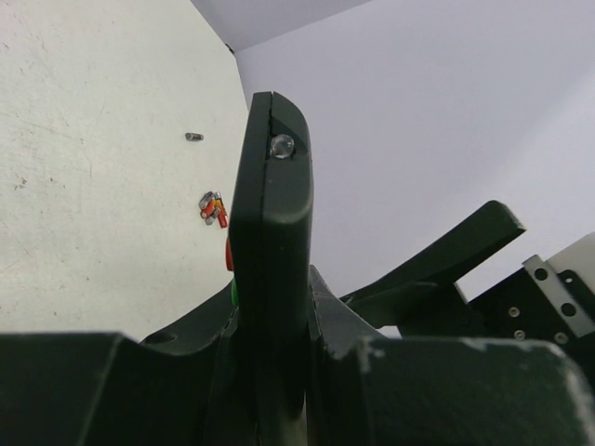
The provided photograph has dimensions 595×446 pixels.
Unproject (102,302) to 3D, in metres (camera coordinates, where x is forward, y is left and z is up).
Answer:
(0.290, 0.154, -0.060)

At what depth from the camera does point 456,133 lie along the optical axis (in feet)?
2.651

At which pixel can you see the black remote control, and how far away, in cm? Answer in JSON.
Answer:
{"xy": [271, 233], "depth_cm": 6.3}

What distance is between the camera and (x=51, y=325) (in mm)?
242

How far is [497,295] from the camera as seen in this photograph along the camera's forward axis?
0.198 m

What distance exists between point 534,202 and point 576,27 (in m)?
0.378

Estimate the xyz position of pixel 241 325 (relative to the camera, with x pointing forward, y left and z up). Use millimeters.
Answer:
(81, 12, -22)

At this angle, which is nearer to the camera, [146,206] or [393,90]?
[146,206]

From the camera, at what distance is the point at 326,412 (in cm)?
3.0

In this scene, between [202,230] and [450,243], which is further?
[202,230]

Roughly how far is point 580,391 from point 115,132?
1.324 ft

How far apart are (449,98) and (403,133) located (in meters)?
0.125

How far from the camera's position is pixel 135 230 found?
1.159ft

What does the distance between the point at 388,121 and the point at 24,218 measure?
756 mm

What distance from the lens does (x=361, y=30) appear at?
86.6 centimetres

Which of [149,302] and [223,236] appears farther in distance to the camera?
[223,236]

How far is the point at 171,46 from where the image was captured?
545 mm

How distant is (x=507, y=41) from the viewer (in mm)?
793
